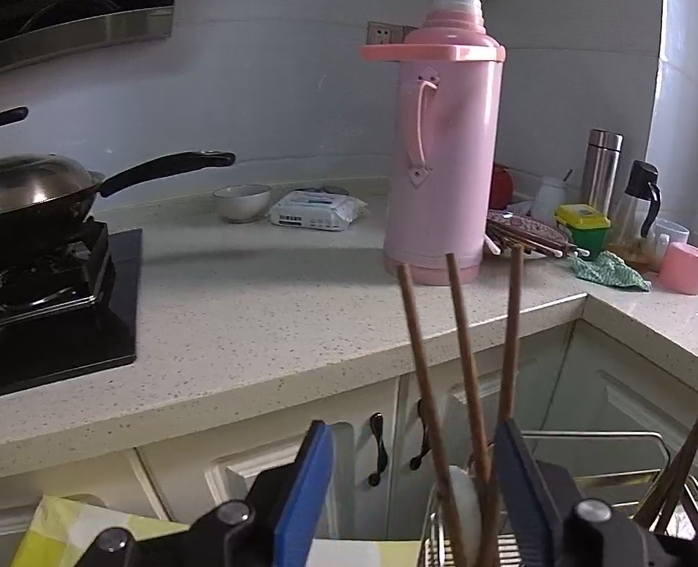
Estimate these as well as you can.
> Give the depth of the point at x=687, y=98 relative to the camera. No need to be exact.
Roughly 24 in
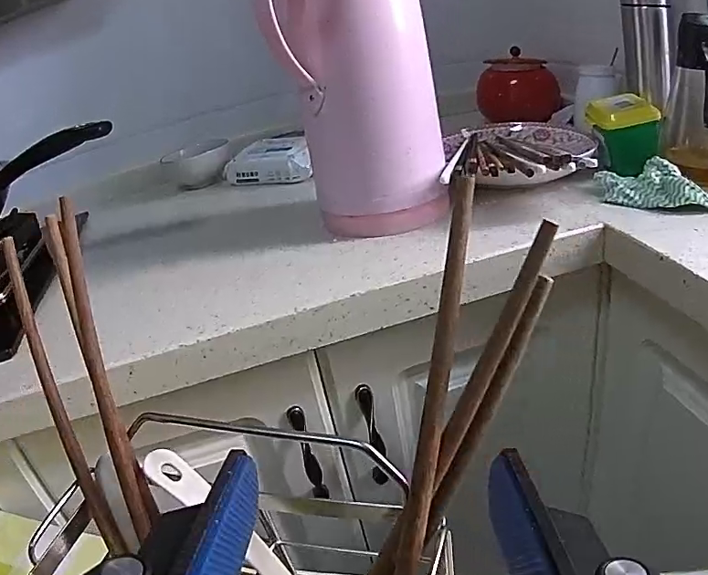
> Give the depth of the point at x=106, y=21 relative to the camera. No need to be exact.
Roughly 32 in
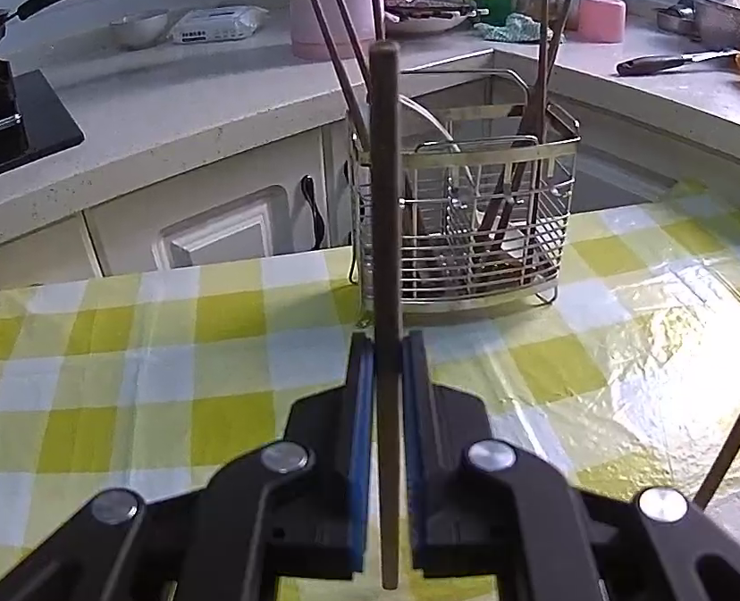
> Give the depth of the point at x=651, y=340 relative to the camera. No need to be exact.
Roughly 15 in
